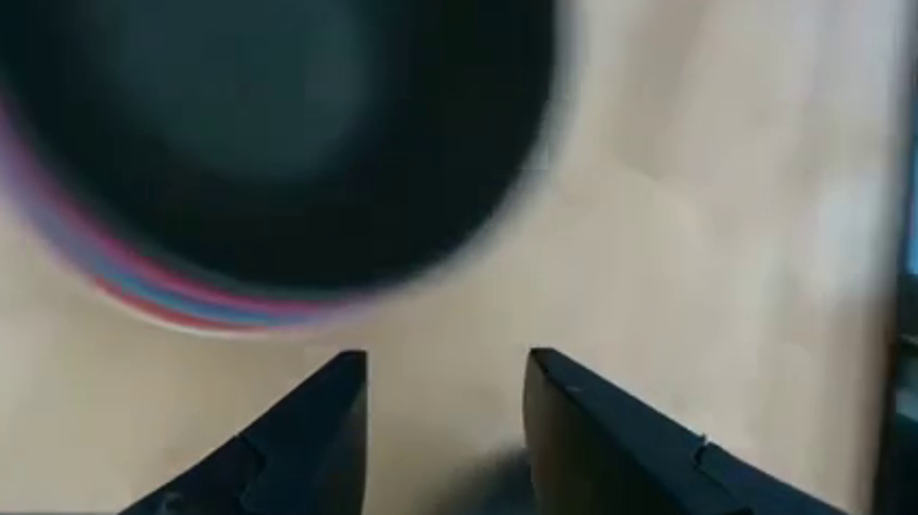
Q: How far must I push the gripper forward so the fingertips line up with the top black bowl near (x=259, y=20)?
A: ~11.5 centimeters
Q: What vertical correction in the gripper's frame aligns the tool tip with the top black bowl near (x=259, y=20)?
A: 5.0 centimeters up
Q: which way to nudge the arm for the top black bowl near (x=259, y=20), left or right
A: left
